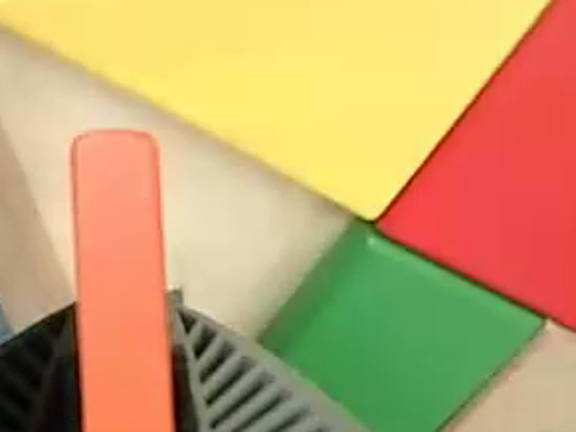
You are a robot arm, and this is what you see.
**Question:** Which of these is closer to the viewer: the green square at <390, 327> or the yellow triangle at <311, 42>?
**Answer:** The yellow triangle.

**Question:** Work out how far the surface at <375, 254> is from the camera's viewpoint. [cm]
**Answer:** The camera is 14.2 cm from the surface at <375, 254>.

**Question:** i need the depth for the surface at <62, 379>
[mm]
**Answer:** About 114 mm.

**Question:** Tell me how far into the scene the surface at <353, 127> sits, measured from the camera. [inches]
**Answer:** Depth: 5.1 in.

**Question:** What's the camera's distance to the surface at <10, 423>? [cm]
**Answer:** Close to 10.1 cm.

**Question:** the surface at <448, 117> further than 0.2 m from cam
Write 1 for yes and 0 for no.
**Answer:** 0

